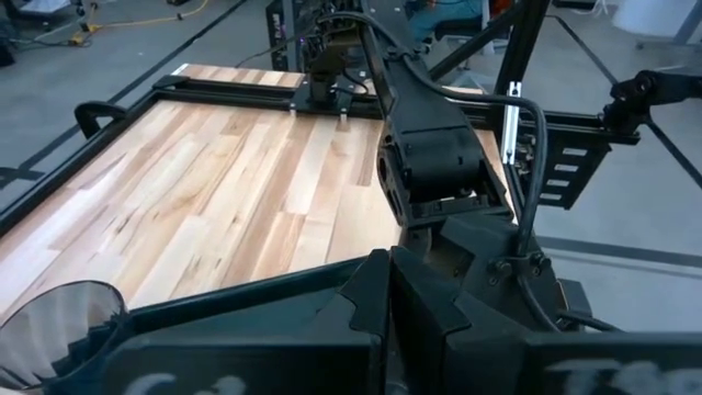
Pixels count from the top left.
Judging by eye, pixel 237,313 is 41.5cm from the camera.
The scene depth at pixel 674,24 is 360.5cm.
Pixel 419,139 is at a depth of 26.2cm.
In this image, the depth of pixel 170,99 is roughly 78.1cm.
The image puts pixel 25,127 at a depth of 220.9cm.
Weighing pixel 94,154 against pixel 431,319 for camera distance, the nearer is pixel 431,319.
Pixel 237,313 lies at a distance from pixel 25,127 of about 269.9cm.
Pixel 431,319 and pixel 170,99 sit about 86.7cm from each other.
